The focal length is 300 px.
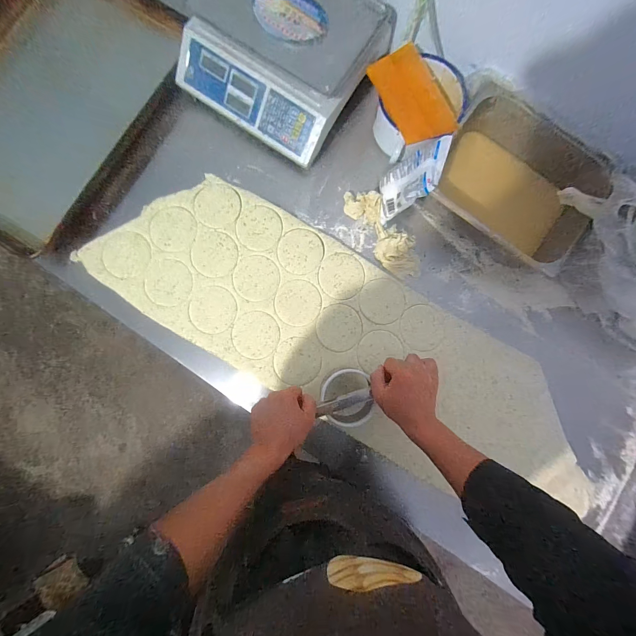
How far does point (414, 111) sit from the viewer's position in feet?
1.982

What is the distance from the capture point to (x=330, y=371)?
617 millimetres

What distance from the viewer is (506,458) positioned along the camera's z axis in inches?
23.95

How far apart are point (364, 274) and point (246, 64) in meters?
0.474

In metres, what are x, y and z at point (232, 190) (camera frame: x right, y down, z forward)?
(-0.185, -0.275, 0.641)

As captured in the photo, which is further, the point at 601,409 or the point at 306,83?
the point at 601,409

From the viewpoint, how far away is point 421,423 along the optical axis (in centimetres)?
47.4

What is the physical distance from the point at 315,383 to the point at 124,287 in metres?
0.445

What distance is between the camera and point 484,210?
824 millimetres

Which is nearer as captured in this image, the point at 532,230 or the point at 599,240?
the point at 599,240

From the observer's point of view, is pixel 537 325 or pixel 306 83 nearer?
pixel 306 83

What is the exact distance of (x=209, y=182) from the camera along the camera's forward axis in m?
0.647

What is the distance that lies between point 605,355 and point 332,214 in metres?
0.681

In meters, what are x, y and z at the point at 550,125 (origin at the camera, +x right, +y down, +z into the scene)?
(0.462, -0.383, 0.591)

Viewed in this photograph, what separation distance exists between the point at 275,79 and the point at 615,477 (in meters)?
1.098

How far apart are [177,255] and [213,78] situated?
1.203 ft

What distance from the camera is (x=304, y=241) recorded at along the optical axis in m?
0.644

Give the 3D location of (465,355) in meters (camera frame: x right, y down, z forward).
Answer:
(0.318, 0.082, 0.640)

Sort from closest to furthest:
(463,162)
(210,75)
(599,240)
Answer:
(599,240) → (210,75) → (463,162)

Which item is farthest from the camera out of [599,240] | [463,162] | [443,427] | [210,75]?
[463,162]

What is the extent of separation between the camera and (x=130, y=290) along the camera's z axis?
618 millimetres

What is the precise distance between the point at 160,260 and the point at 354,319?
431 millimetres

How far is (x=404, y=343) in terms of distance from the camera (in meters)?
0.635
